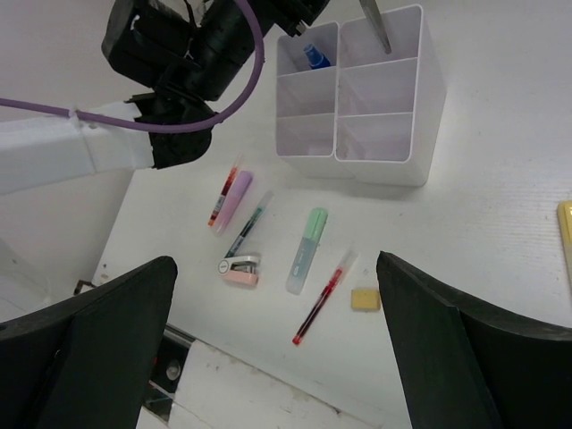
distance from the blue-capped tube near (311, 56) to the point at (166, 244) (inches):
17.1
the organiser near (384, 170) depth value (inches):
16.4
depth to the blade near (376, 25) (inches):
15.1
camera depth of the blue-capped tube near (311, 56) (inches):
17.0
